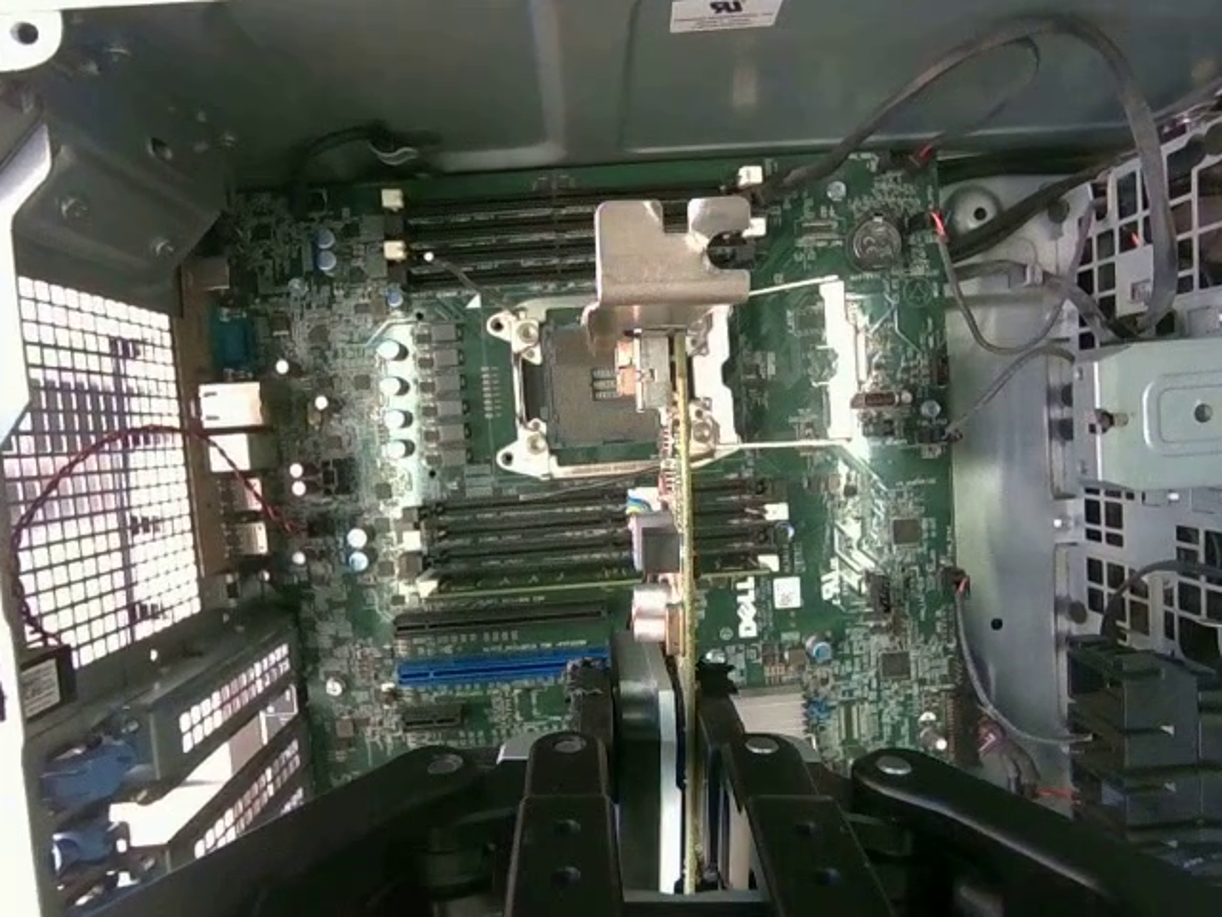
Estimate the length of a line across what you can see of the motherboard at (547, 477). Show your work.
Actual span ≈ 30.4 cm
Endpoints: (222, 497), (948, 454)
Span in pixels = sqrt((948 - 222)^2 + (497 - 454)^2) = 727 px
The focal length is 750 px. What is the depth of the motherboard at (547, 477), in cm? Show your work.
Distance from the camera = focal length * actual span / span in pixels = 750 * 30.4 / 727 = 31.4 cm
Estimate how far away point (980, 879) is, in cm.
8.9
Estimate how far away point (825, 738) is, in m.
0.328
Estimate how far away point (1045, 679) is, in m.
0.347
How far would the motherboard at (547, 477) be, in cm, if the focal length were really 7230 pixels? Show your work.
Distance from the camera = focal length * actual span / span in pixels = 7230 * 30.4 / 727 = 302.3 cm
